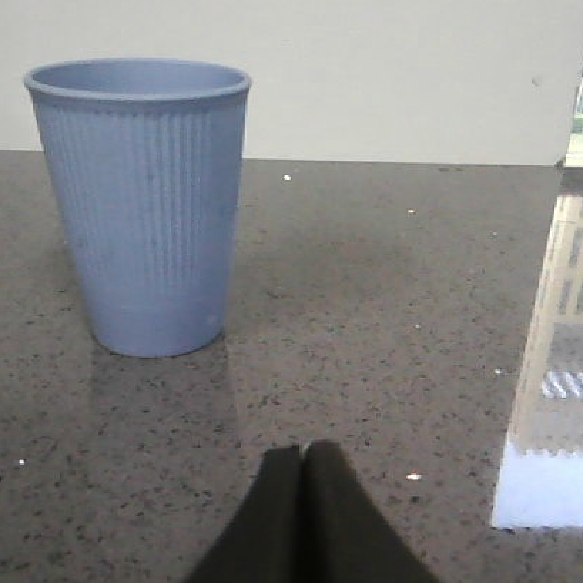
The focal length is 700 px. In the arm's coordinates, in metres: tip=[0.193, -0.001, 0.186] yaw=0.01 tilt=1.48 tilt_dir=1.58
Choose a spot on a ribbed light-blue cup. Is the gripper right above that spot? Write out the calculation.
Ribbed light-blue cup: at (140, 133)
Where the gripper would land: below the image
Gap right in the image ≈ -0.054 m
Gap up in the image ≈ 0.146 m
Image right, in the arm's axes = (cos(yaw), sin(yaw)) = (cos(0.01), sin(0.01)) = (1.000, 0.010)
Image up, in the arm's axes = (-sin(yaw), cos(yaw)) = (-0.010, 1.000)
Move = gap right · image right + gap up · image up = -0.054 · (1.000, 0.010) + 0.146 · (-0.010, 1.000) = (-0.055, 0.145) m
New position = tip + move = (0.193, -0.001) + (-0.055, 0.145) = (0.138, 0.144) m
Distance to move = √((-0.055)² + 0.145²) = 0.155 m
Lined up (within 0.02 m)? 0.155 ≥ 0.02, so no
